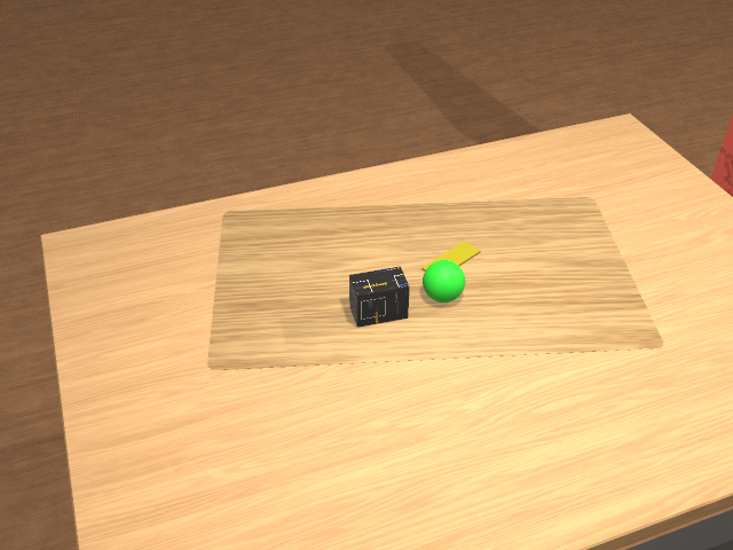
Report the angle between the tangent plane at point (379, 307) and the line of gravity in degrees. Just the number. 0
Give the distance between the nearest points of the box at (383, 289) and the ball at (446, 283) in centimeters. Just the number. 3.0
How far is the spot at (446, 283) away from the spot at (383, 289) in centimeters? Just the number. 8.8
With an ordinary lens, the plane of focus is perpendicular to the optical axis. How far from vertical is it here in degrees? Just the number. 41
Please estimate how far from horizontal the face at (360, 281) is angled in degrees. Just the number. 1
